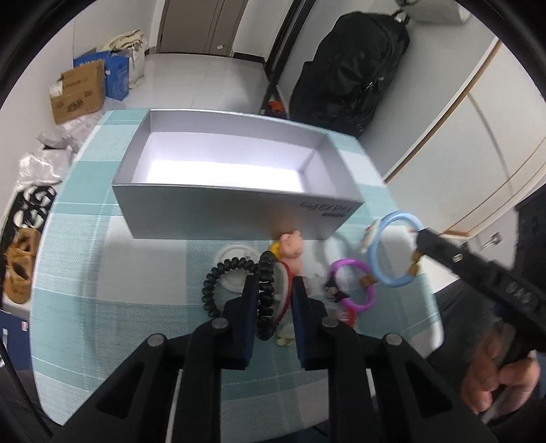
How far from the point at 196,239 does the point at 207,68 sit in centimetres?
193.3

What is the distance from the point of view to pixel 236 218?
149mm

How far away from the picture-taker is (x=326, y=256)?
197 millimetres

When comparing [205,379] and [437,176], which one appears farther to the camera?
[437,176]

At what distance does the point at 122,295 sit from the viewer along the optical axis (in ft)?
0.392

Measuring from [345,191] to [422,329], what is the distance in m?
0.192

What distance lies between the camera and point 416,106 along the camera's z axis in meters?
0.331

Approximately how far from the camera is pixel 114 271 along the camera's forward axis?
0.125 meters

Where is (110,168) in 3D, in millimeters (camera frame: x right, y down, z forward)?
(-172, -68, 165)

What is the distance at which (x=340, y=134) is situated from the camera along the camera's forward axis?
0.351m

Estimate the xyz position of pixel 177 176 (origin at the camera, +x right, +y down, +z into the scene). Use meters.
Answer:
(-0.095, -0.055, 0.188)

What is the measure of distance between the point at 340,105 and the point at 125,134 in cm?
46.1

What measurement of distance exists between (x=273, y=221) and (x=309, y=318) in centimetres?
9.0

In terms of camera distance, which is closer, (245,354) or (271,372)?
(245,354)

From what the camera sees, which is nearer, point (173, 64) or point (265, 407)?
point (265, 407)

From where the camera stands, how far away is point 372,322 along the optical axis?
0.173m

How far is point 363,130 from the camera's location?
1.519 ft

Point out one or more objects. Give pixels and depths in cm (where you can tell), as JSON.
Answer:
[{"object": "silver box", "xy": [239, 211], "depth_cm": 14.2}, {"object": "red-rimmed badge", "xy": [282, 290]}]
